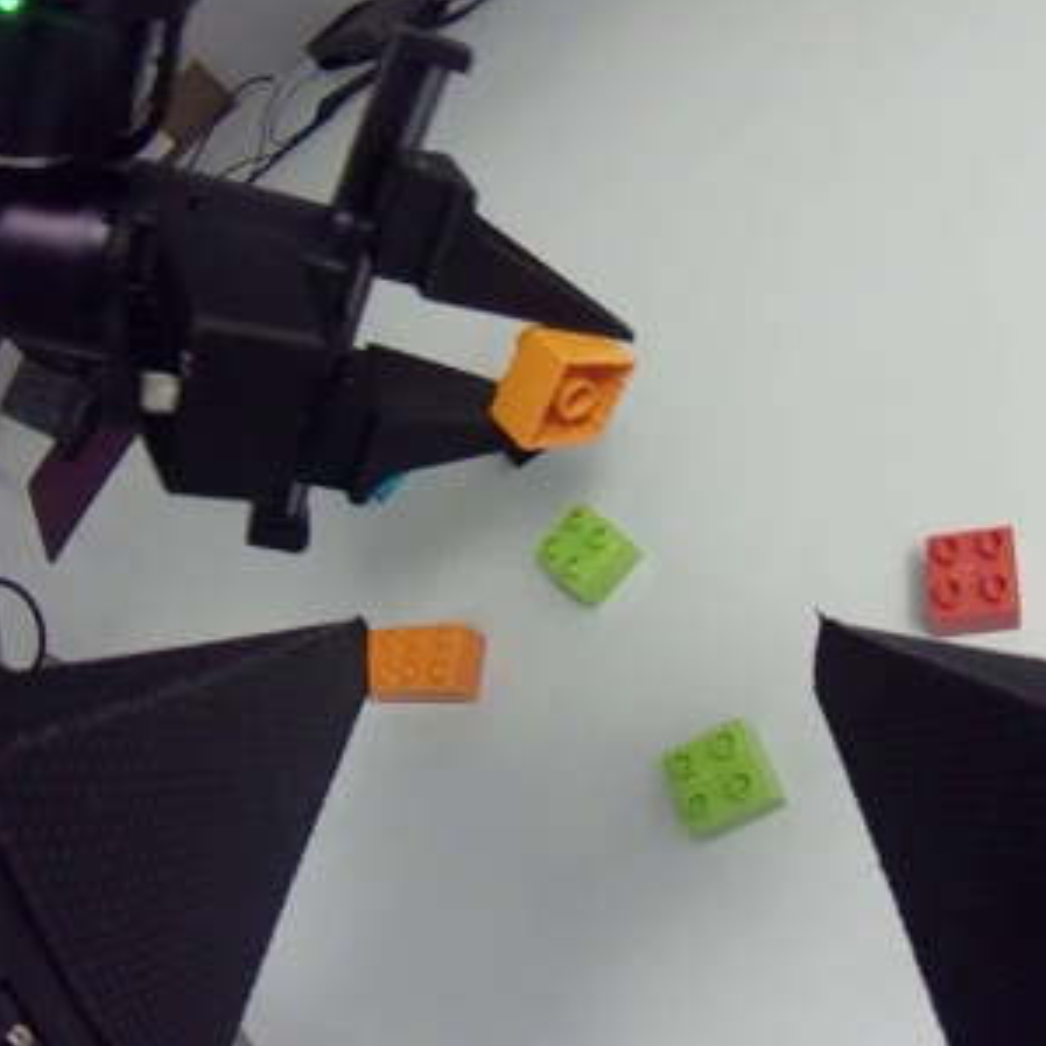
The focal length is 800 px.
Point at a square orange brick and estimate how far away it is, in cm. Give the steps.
Position in the image: (568, 372)
Edges: (532, 448), (583, 337)
Span in the image = sqrt((583 - 532)^2 + (448 - 337)^2) = 122 px
Real span ≈ 3.7 cm
Depth = focal length * real span / span in the image = 800 * 3.7 / 122 = 24.3 cm
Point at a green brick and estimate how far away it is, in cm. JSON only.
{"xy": [722, 785], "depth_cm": 24.4}
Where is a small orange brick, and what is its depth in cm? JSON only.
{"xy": [428, 655], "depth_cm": 33.4}
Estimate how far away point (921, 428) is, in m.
0.305
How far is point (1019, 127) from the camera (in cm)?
37.0
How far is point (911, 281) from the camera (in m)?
0.348
